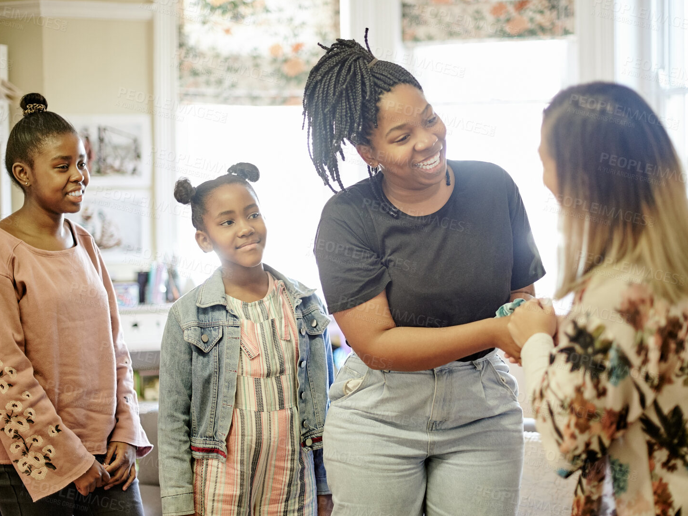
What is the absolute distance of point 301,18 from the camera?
344 centimetres

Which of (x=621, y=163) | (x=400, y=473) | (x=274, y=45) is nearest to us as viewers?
(x=621, y=163)

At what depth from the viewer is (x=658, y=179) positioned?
0.95 m

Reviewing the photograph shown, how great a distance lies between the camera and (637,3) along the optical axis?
3004 mm

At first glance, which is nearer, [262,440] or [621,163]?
[621,163]

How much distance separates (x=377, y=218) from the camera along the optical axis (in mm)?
1304

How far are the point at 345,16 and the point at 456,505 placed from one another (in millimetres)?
2841

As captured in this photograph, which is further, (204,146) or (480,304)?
(204,146)

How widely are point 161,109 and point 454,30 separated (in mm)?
1554

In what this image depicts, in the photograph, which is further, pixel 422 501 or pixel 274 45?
pixel 274 45

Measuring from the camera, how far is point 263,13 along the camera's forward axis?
3.45 meters

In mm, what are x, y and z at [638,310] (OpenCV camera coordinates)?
(404, 73, 889)

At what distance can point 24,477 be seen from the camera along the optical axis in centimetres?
146

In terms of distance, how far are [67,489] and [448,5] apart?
2757 millimetres

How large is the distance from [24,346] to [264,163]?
7.16 ft

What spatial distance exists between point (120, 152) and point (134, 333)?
0.95 m

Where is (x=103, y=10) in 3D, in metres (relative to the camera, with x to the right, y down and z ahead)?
(-1.23, -1.27, 3.41)

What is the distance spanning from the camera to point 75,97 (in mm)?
3434

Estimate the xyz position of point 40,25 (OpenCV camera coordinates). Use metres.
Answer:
(-1.54, -1.19, 3.41)

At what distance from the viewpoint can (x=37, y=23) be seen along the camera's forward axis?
3.42 m

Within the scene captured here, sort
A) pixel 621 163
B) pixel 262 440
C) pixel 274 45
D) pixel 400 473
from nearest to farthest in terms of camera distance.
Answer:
pixel 621 163, pixel 400 473, pixel 262 440, pixel 274 45

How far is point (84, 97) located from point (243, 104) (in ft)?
2.68

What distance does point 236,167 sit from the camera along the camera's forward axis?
5.51 feet
